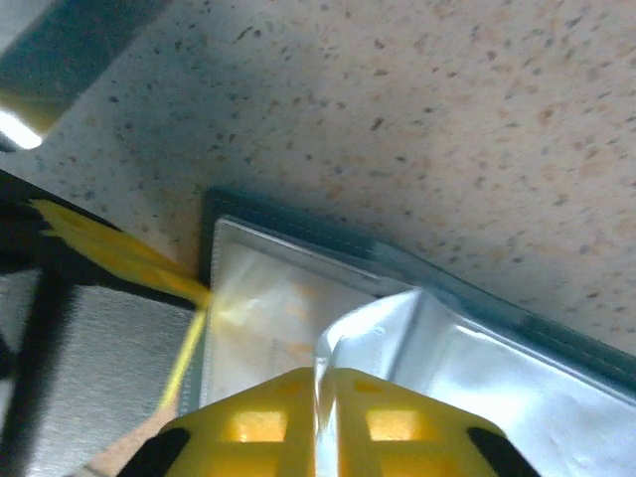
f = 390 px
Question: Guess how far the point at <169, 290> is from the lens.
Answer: 10.2 cm from the camera.

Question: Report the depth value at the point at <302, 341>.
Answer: Maybe 13.7 cm.

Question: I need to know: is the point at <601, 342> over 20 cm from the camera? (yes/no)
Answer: no

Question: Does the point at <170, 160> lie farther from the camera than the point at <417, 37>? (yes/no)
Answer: yes

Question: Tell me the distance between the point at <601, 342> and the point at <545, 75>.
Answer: It comes to 8.5 cm.

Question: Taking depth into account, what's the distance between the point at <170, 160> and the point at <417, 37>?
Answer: Close to 8.6 cm.

